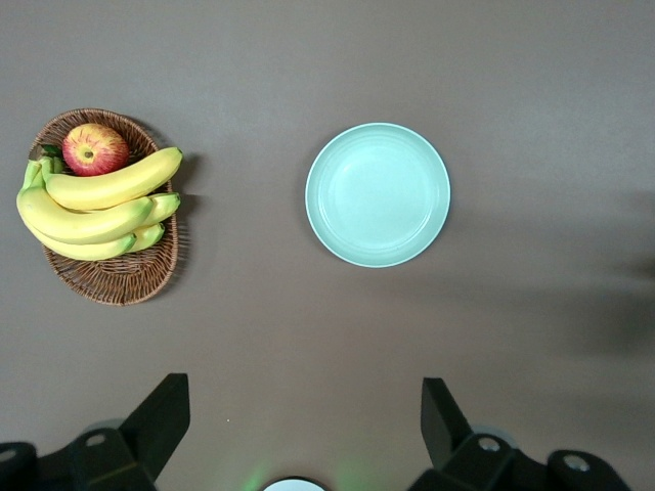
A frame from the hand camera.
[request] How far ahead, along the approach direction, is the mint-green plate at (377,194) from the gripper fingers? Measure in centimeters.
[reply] 41.6cm
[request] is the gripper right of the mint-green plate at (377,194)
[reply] No
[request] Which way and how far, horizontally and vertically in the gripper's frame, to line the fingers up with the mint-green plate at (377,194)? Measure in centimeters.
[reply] Right by 7.6cm, then up by 10.5cm
